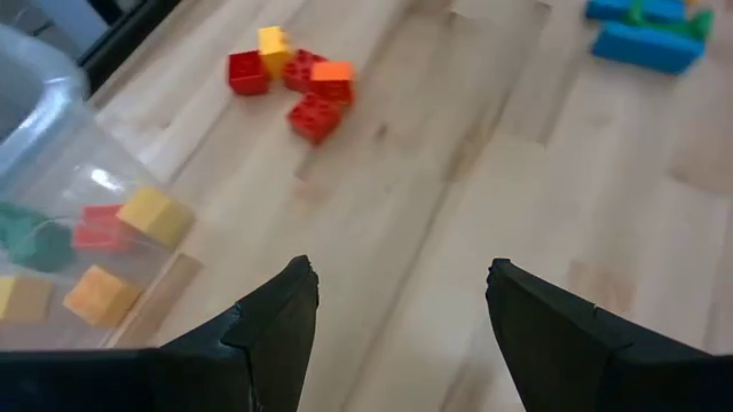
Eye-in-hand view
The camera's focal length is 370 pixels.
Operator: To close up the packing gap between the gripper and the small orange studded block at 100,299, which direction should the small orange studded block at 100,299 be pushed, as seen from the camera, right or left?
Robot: right
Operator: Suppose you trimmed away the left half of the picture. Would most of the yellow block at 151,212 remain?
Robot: no
